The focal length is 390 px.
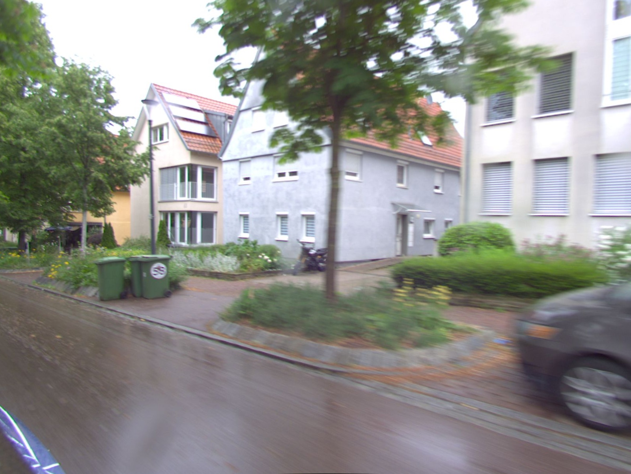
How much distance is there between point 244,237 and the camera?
20.3 m

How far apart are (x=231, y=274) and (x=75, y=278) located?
4.59m

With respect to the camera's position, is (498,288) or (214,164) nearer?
(498,288)

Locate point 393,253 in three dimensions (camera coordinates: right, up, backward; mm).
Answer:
(3817, -779, -19021)

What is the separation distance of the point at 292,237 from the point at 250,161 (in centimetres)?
481

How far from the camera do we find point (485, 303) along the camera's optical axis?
7603mm

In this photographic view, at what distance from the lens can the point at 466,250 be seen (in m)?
10.6

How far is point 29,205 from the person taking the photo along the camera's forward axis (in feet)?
69.8

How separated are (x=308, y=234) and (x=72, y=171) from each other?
30.0ft

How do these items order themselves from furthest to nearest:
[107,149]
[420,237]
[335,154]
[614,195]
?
1. [420,237]
2. [107,149]
3. [614,195]
4. [335,154]

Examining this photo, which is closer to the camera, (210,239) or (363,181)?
(363,181)

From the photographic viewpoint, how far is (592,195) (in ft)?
33.1

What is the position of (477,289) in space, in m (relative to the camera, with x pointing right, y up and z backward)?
(3.34, -1.05, -7.96)

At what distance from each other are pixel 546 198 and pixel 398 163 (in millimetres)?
8932

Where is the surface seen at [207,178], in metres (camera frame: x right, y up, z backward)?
(-7.84, 4.12, -28.92)

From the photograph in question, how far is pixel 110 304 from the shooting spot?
989 centimetres

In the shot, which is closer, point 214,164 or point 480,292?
point 480,292

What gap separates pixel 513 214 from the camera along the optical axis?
37.6ft

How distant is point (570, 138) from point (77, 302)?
539 inches

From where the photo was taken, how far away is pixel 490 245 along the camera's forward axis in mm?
10260

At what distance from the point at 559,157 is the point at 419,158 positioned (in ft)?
30.6

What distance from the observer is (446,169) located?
22067 millimetres

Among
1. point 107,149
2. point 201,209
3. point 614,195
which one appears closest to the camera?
point 614,195
